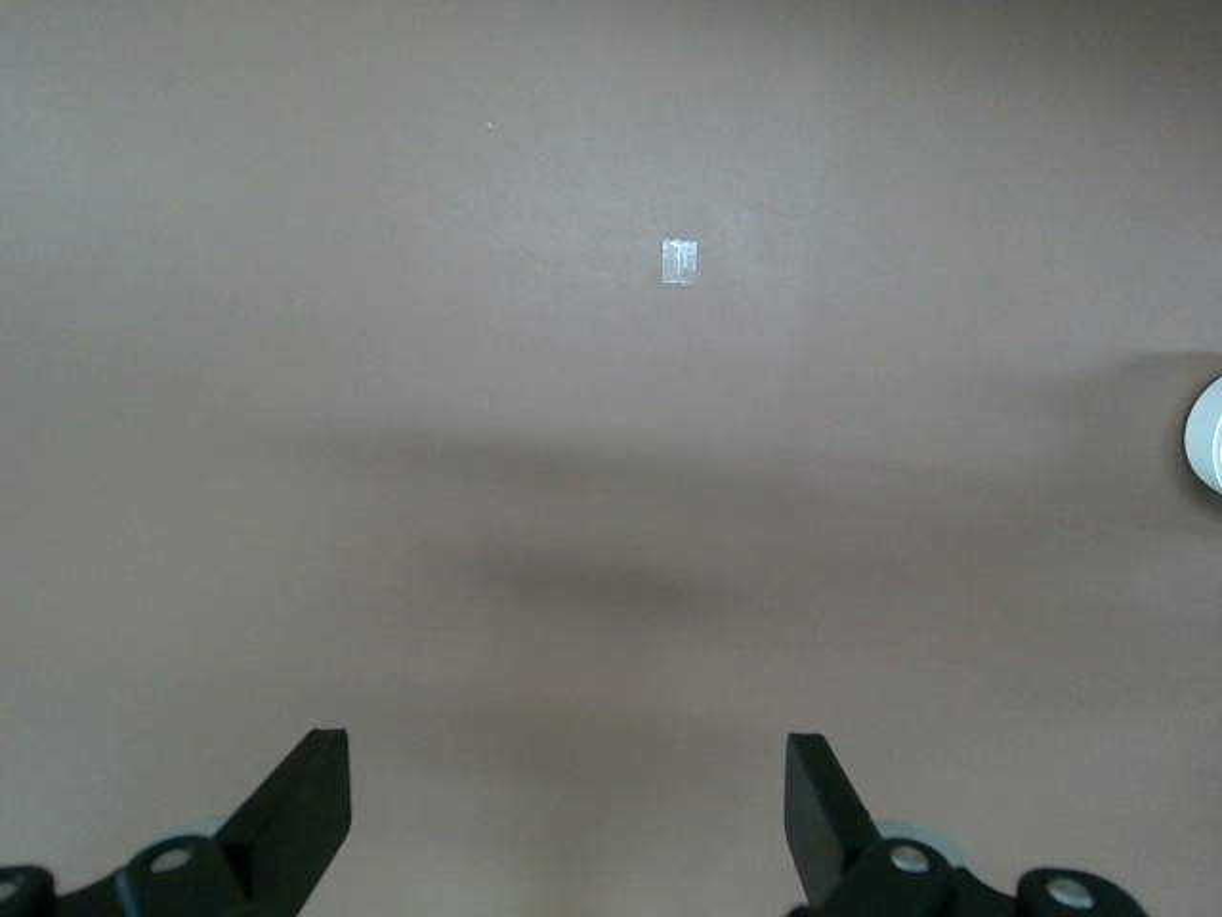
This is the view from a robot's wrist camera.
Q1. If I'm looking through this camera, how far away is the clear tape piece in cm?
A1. 52.5

